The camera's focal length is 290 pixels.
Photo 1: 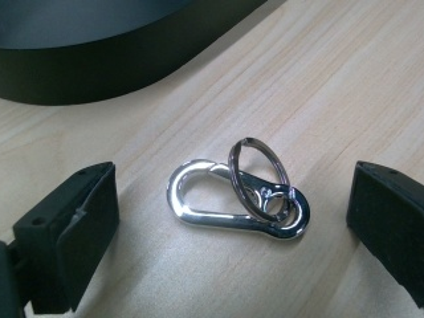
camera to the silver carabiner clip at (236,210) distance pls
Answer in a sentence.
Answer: The distance from the camera to the silver carabiner clip at (236,210) is 10.4 cm.
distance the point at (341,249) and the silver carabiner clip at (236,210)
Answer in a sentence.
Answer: distance from the point at (341,249) to the silver carabiner clip at (236,210) is roughly 3.8 cm
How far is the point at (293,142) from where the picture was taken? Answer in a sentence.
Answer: From where the picture was taken, the point at (293,142) is about 11.8 cm away.
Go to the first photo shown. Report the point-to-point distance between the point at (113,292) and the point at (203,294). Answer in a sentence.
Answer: The 3D distance between the point at (113,292) and the point at (203,294) comes to 2.8 cm.
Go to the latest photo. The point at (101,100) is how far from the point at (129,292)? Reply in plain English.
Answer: Straight-line distance, the point at (129,292) to the point at (101,100): 8.0 cm.
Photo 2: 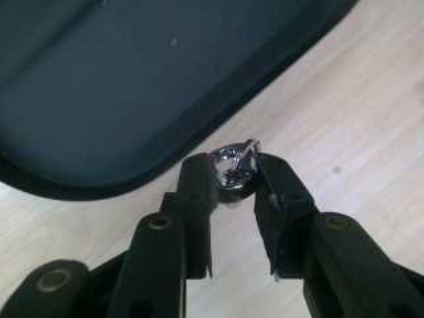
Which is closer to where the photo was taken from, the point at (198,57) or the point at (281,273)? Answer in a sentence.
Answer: Of the point at (281,273) and the point at (198,57), the one nearer the lens is the point at (281,273).
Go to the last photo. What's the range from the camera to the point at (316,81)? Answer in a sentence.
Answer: The point at (316,81) appears at a camera distance of 22.1 cm.
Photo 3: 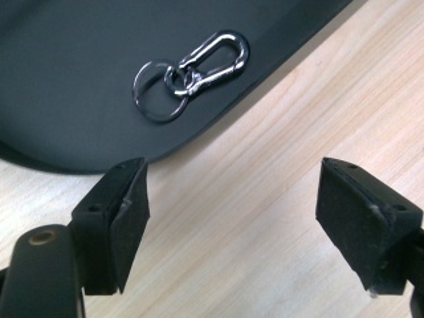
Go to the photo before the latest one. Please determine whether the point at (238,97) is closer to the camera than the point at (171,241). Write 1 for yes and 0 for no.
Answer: 0
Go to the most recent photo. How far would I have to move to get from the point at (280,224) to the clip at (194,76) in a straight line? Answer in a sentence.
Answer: The vector from the point at (280,224) to the clip at (194,76) has a length of 9.3 cm.
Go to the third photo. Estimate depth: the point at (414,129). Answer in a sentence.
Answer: The depth of the point at (414,129) is 17.6 cm.
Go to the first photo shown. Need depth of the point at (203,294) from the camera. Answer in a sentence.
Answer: The estimated depth of the point at (203,294) from the camera is 9.0 cm.
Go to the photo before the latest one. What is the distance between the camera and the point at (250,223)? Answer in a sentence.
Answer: The estimated depth of the point at (250,223) from the camera is 22.9 cm.
